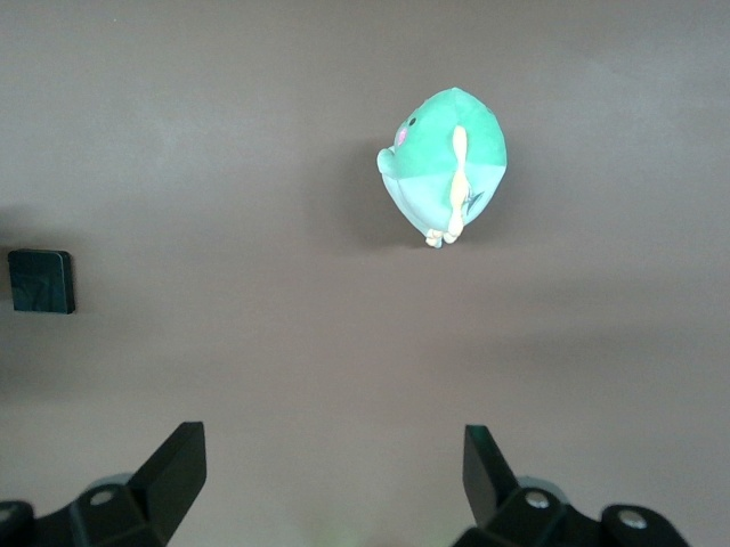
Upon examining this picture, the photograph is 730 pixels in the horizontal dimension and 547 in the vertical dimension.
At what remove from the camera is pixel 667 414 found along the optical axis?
23.82 inches

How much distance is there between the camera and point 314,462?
2.067 ft

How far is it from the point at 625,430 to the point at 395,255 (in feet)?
1.333

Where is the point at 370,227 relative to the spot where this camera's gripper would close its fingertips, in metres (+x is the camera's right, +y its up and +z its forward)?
(0.014, 0.121, 0.404)

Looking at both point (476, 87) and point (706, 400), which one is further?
point (706, 400)

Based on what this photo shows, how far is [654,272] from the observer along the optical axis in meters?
0.570

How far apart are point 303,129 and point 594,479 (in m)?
0.627

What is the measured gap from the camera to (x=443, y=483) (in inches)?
24.89

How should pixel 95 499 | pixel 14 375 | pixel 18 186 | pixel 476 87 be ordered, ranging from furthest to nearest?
pixel 14 375 > pixel 18 186 > pixel 476 87 > pixel 95 499

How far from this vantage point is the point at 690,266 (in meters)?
0.567

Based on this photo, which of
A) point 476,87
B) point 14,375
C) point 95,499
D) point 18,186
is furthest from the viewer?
point 14,375

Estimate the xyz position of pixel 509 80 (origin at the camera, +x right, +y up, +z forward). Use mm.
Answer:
(171, 236, 531)

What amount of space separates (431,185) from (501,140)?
7.6 centimetres

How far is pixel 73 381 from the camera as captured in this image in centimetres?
61.5

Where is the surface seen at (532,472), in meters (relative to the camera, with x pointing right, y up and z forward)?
(0.234, -0.282, 0.626)

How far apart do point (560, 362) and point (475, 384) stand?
0.119 meters

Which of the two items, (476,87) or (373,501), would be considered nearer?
(476,87)

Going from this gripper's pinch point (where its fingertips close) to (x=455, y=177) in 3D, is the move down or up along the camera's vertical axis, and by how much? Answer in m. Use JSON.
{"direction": "up", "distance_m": 0.145}

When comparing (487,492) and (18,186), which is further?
(18,186)

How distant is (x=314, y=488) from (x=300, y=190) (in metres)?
0.424

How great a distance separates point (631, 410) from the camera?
1.985 ft

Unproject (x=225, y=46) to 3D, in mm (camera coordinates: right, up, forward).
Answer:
(-173, 278, 531)

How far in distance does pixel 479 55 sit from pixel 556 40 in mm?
92

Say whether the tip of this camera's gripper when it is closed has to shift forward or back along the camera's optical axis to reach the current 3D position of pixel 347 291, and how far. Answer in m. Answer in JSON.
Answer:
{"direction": "forward", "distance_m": 0.420}

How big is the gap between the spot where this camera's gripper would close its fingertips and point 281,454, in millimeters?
518

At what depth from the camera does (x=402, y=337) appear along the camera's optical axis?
23.37 inches

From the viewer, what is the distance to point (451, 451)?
24.50 inches
